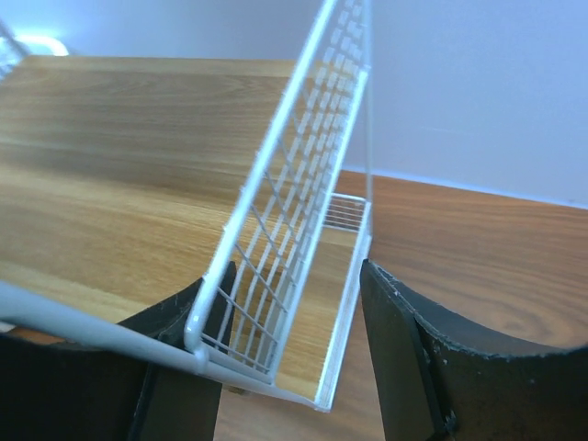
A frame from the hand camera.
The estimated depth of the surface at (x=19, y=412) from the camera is 40 mm.
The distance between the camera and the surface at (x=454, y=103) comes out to 343 mm.
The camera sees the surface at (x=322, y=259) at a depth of 414 mm.
